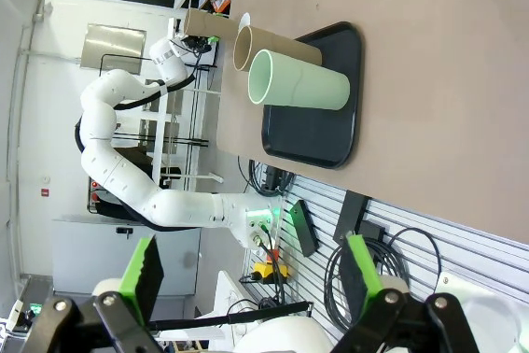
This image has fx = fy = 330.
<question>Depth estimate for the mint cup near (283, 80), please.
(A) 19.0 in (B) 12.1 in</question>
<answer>A</answer>
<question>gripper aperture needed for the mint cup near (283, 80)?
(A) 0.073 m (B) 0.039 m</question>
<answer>A</answer>
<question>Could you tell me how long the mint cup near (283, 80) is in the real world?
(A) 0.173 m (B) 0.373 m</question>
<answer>A</answer>
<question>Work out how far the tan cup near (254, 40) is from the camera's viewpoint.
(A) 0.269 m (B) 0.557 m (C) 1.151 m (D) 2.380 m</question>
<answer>B</answer>
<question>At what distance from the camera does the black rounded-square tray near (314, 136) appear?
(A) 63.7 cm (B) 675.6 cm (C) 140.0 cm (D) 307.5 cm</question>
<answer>A</answer>
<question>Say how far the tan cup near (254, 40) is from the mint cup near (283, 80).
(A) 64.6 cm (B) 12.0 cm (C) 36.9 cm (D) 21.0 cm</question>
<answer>B</answer>
